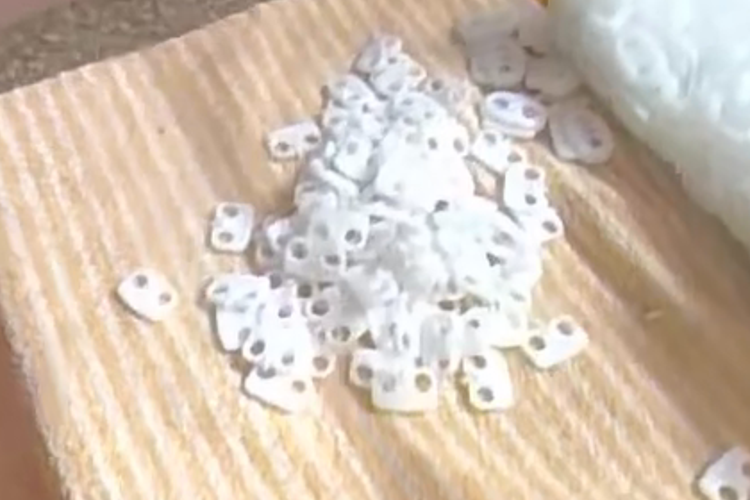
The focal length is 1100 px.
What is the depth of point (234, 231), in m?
0.35
